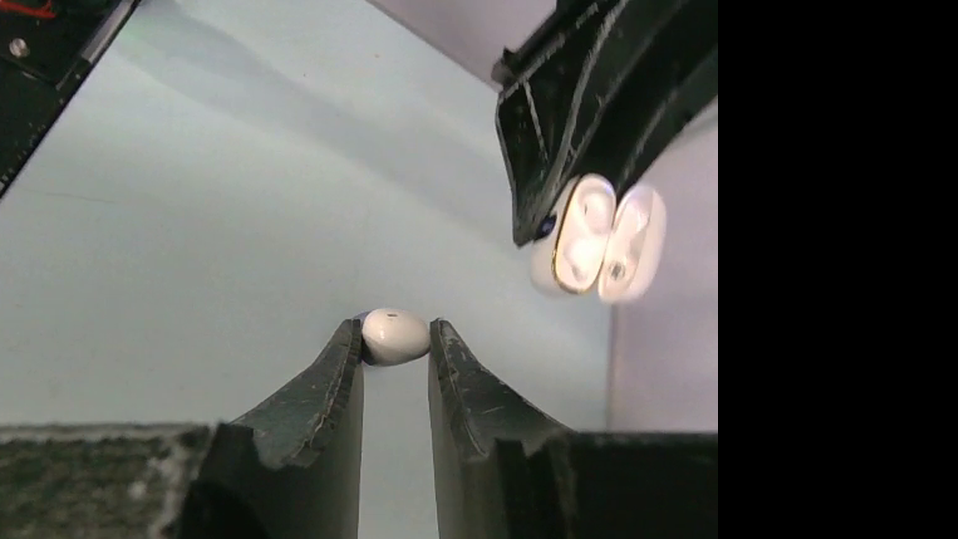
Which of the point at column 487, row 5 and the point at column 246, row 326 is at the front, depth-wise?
the point at column 246, row 326
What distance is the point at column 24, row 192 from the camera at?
460 mm
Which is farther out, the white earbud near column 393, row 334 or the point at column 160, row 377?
the point at column 160, row 377
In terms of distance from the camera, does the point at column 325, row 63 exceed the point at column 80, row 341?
yes
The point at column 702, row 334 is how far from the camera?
646 mm
